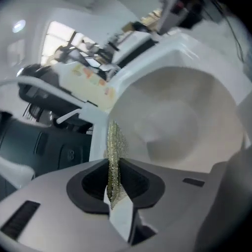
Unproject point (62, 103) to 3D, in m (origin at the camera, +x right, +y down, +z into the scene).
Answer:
(-0.517, -0.187, 0.465)

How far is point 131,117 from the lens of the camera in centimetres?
25.7

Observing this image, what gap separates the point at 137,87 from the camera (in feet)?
0.72

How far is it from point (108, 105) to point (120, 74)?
0.18 metres

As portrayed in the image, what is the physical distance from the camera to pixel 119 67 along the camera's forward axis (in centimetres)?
61.5

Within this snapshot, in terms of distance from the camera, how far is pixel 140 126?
25.6 centimetres

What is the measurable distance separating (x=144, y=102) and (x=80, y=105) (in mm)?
208

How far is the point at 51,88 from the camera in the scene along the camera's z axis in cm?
12.7

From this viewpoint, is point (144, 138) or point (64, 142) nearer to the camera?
point (144, 138)

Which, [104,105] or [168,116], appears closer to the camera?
[168,116]

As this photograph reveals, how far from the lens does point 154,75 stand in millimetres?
183

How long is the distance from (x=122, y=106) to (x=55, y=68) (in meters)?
0.27

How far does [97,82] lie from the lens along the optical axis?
0.23m

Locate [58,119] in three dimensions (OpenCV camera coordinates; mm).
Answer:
(-144, -14, 120)

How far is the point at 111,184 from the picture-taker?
92 mm

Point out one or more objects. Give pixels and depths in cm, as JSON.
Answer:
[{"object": "scrubber", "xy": [113, 163], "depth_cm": 10.0}]

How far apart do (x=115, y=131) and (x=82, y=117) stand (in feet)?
0.43

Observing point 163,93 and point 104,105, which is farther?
point 104,105
